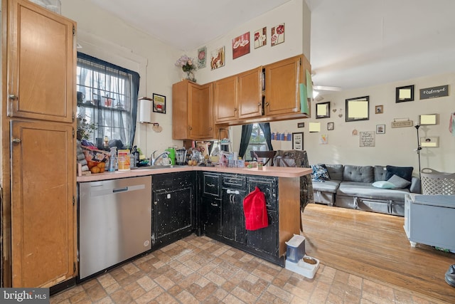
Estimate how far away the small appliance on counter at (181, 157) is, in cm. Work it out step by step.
Endpoints: (182, 147), (182, 165)
Real size ≈ 27.6 cm
Apparent size = 165 - 147 = 18 px
Focal length ≈ 180 px
Depth = focal length * real size / apparent size = 180 * 27.6 / 18 = 276.0 cm
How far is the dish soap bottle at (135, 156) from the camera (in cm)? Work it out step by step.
Endpoints: (135, 145), (135, 168)
Real size ≈ 30.1 cm
Apparent size = 168 - 145 = 23 px
Depth = focal length * real size / apparent size = 180 * 30.1 / 23 = 235.6 cm
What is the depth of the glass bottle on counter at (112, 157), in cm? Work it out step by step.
Endpoints: (113, 146), (111, 172)
Real size ≈ 26.3 cm
Apparent size = sqrt((113 - 111)^2 + (172 - 146)^2) = 26 px
Depth = focal length * real size / apparent size = 180 * 26.3 / 26 = 182.1 cm
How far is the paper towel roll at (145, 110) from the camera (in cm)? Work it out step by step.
Endpoints: (145, 97), (145, 123)
Real size ≈ 36.1 cm
Apparent size = 123 - 97 = 26 px
Depth = focal length * real size / apparent size = 180 * 36.1 / 26 = 249.9 cm
